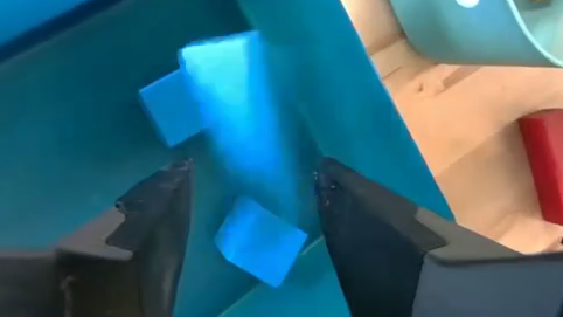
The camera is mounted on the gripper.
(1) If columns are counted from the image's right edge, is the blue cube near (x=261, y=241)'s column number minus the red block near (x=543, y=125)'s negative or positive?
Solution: positive
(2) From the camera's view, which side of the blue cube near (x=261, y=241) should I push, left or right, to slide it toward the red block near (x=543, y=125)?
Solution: left
